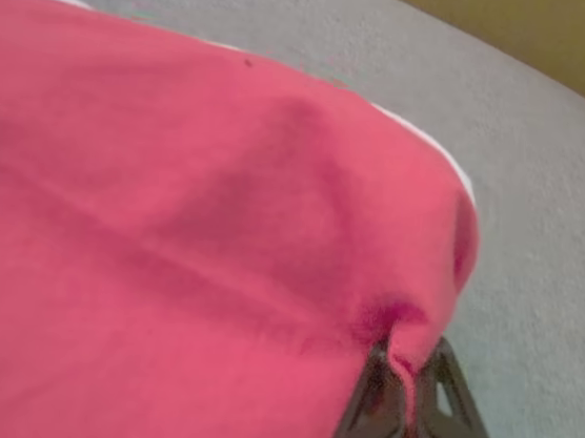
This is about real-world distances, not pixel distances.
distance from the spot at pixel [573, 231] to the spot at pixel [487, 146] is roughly 6.2 centimeters
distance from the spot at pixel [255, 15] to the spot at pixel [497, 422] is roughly 21.8 centimeters
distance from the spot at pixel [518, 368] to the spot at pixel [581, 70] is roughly 31.9 centimeters
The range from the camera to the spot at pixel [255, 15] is 27.5 centimeters.
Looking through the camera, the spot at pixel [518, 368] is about 18.0 centimeters away.
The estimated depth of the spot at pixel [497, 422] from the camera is 16.3 centimeters.
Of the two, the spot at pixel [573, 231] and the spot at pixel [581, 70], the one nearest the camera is the spot at pixel [573, 231].
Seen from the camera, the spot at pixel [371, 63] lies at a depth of 28.0 centimeters.
